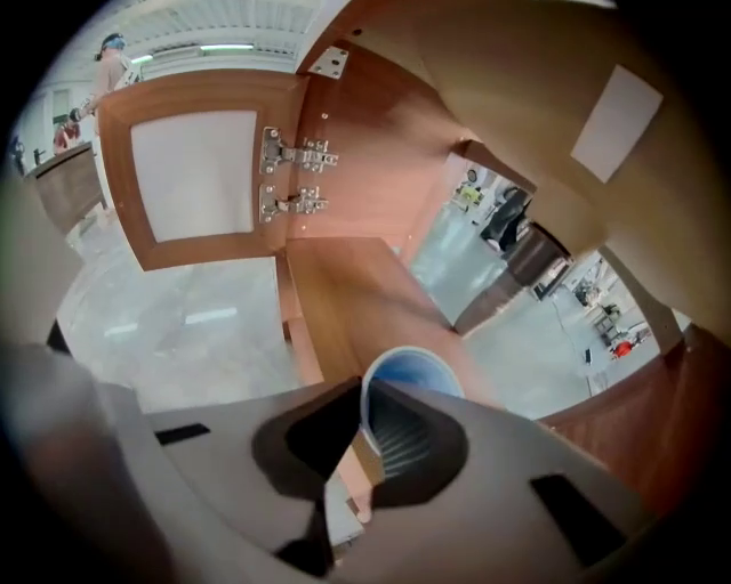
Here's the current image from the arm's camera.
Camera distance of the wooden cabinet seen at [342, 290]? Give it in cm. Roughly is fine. approx. 27 cm
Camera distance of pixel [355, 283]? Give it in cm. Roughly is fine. approx. 28 cm
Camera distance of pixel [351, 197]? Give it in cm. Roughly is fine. approx. 29 cm
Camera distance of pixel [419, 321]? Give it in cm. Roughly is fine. approx. 27 cm
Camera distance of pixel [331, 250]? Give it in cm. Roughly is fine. approx. 32 cm
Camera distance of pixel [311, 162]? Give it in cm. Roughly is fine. approx. 20 cm
